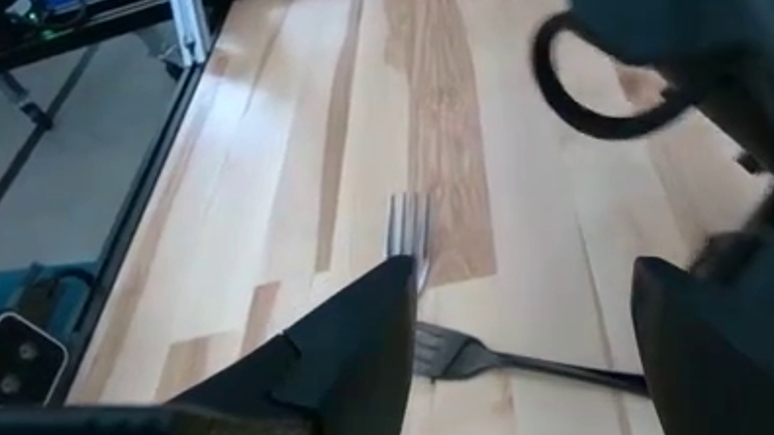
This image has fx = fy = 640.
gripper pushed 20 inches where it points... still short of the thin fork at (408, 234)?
No.
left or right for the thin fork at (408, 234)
left
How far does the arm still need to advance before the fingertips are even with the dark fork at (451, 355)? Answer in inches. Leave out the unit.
5.5
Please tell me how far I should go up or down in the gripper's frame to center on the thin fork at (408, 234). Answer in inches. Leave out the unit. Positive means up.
-3.7
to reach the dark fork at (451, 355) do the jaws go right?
No.
